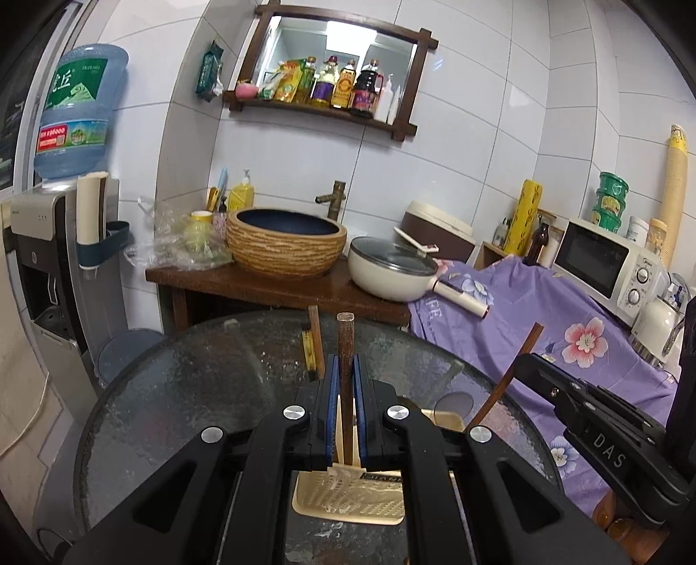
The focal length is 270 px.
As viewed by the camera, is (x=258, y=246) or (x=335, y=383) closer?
(x=335, y=383)

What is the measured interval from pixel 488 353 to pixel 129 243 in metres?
1.104

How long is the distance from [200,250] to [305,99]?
25.81 inches

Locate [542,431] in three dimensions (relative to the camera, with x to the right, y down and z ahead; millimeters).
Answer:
(528, 378, 504)

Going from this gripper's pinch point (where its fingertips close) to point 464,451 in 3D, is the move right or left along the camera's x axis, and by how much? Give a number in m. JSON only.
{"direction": "right", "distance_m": 0.036}

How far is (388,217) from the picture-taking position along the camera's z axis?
109.7 cm

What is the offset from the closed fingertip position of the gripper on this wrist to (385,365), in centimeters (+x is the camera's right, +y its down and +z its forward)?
(7.6, 11.3, 39.1)

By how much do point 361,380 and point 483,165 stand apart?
1.265 m

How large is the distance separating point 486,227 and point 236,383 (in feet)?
4.079

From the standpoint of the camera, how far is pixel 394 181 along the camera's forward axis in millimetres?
1028

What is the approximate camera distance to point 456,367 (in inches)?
22.01

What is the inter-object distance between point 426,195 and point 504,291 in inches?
20.39

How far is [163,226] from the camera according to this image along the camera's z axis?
2.039ft

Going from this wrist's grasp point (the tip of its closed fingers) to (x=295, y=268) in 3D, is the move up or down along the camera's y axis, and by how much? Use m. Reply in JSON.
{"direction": "up", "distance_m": 0.099}

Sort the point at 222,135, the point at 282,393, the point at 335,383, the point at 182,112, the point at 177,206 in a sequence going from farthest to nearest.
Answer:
the point at 222,135
the point at 177,206
the point at 182,112
the point at 282,393
the point at 335,383

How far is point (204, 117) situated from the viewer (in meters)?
0.693

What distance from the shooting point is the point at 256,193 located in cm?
99.1

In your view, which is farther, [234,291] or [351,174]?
[351,174]

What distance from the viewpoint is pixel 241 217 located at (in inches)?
31.72

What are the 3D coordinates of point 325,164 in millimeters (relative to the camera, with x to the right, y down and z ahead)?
(-87, -508, 972)

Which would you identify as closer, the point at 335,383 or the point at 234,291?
the point at 335,383

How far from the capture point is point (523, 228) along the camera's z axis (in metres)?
0.963

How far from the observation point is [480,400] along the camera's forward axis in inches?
18.31

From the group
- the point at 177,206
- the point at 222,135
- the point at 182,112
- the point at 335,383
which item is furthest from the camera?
the point at 222,135

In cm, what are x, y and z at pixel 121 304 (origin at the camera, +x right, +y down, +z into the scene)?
(-79.6, 4.1, 68.9)

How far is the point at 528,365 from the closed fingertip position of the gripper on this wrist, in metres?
0.114

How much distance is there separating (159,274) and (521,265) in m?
1.263
